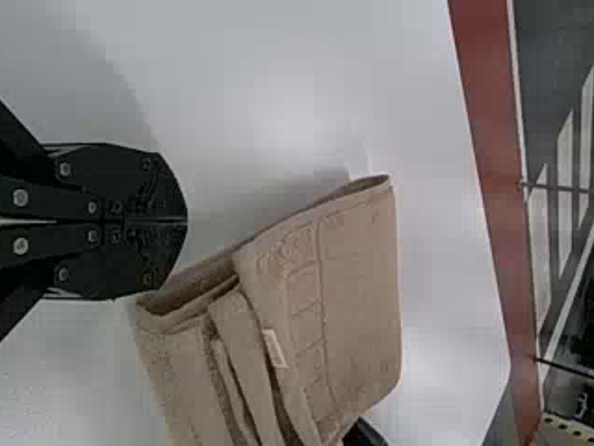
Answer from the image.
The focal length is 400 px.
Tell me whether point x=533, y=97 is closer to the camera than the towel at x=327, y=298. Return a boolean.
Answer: false
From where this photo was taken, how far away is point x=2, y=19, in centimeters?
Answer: 15.8 centimeters
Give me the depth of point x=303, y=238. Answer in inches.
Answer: 9.5 inches
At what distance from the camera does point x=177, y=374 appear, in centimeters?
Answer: 21.5 centimeters
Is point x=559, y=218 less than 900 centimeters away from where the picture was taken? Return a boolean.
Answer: true
